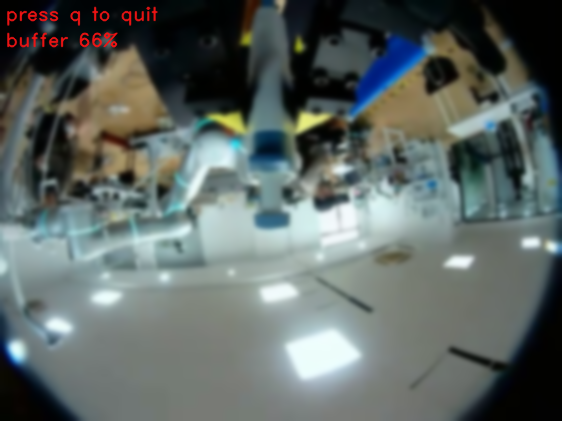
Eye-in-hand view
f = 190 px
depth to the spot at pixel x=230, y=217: 5.3 metres.
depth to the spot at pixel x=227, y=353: 1.5 metres.
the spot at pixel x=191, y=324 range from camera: 2.1 metres.
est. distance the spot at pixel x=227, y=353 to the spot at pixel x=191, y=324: 0.9 metres.
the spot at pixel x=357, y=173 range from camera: 2.2 metres.
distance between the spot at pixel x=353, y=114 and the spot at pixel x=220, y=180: 1.9 metres.
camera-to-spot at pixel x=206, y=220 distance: 5.2 metres.
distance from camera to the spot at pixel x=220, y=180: 2.1 metres.
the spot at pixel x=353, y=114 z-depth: 0.4 metres.
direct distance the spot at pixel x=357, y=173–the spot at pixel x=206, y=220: 4.3 metres.
